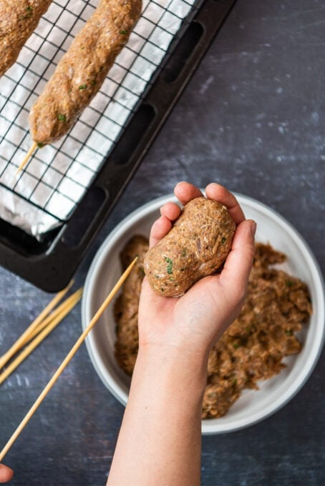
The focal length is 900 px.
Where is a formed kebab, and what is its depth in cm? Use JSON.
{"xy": [190, 248], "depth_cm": 69.6}
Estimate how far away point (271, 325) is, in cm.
82.7
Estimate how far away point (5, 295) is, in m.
0.871
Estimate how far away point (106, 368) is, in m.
0.802
